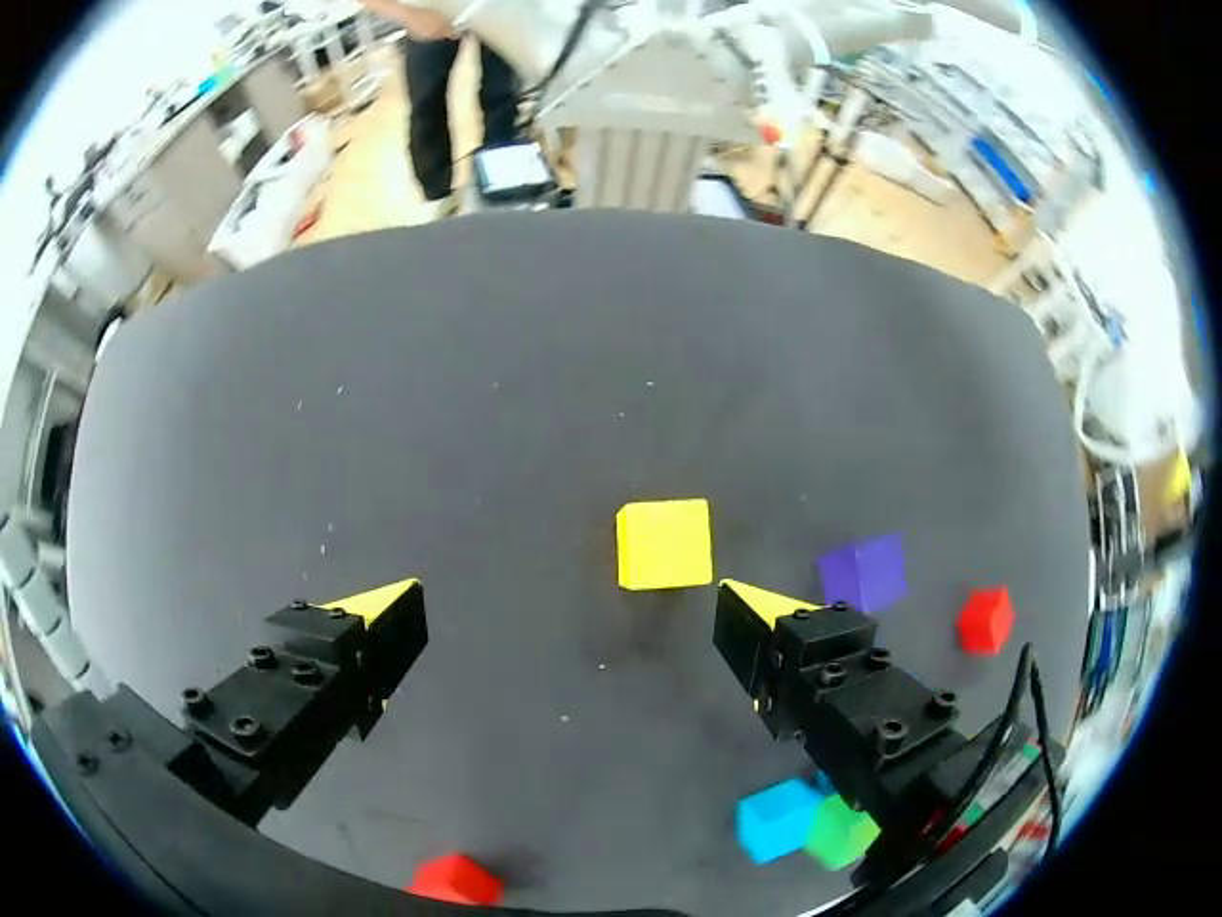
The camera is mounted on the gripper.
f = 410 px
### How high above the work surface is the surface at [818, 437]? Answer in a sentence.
It's 0 millimetres up.

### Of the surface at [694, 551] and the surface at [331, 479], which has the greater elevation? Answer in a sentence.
It's the surface at [694, 551].

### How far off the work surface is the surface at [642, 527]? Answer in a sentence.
It's 30 millimetres up.

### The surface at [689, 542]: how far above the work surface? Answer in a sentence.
Its height is 30 millimetres.

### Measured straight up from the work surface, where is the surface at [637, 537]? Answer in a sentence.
It's 30 millimetres up.

